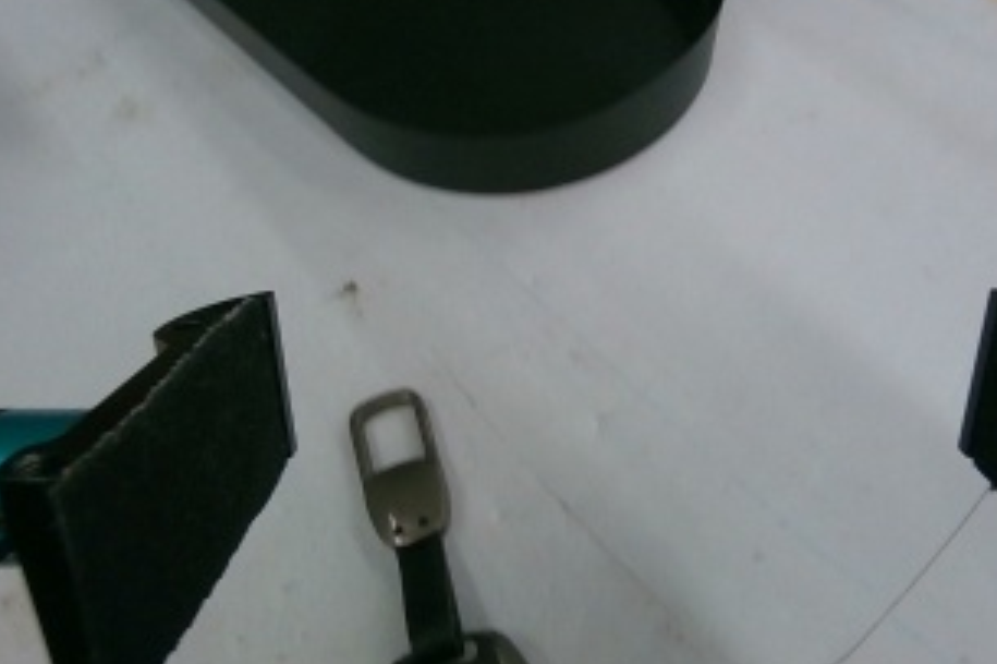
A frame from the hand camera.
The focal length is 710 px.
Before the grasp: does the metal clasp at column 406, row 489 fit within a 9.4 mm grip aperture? no
